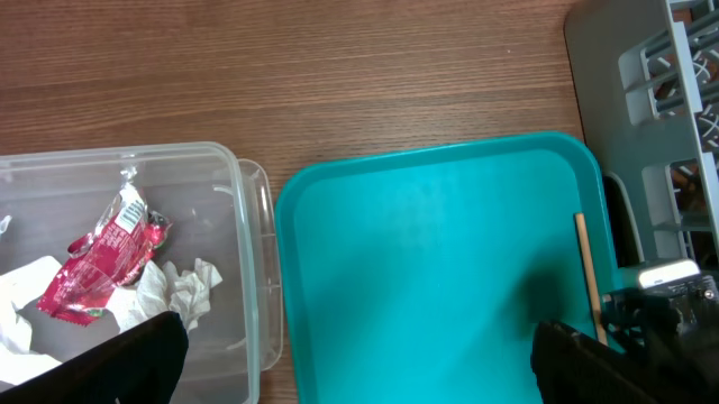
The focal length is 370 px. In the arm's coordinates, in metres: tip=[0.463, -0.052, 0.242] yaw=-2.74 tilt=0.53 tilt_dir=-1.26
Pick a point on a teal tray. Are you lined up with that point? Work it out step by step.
Teal tray: at (430, 257)
Spot straight below the gripper: (345, 258)
Offset right in the picture ≈ 0.080 m
Offset up in the picture ≈ 0.001 m
Picture right, in the arm's axes = (cos(yaw), sin(yaw)) = (cos(-2.74), sin(-2.74)) = (-0.920, -0.391)
Picture up, in the arm's axes = (-sin(yaw), cos(yaw)) = (0.391, -0.920)
Move = offset right × picture right + offset up × picture up = 0.080 × (-0.920, -0.391) + 0.001 × (0.391, -0.920) = (-0.073, -0.032) m
Target = tip + move = (0.463, -0.052) + (-0.073, -0.032) = (0.390, -0.084) m
Distance to move = √((-0.073)² + (-0.032)²) = 0.080 m
Lined up (within 0.02 m)? 0.080 ≥ 0.02, so no
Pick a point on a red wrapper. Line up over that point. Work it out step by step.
Red wrapper: at (110, 253)
Spot straight below the gripper: (345, 258)
Offset right in the picture ≈ -0.193 m
Offset up in the picture ≈ 0.005 m
Picture right, in the arm's axes = (cos(yaw), sin(yaw)) = (cos(-2.74), sin(-2.74)) = (-0.920, -0.391)
Picture up, in the arm's axes = (-sin(yaw), cos(yaw)) = (0.391, -0.920)
Move = offset right × picture right + offset up × picture up = -0.193 × (-0.920, -0.391) + 0.005 × (0.391, -0.920) = (0.180, 0.071) m
Target = tip + move = (0.463, -0.052) + (0.180, 0.071) = (0.643, 0.019) m
Distance to move = √(0.180² + 0.071²) = 0.193 m
Lined up before moving (within 0.02 m)? 0.193 ≥ 0.02, so no
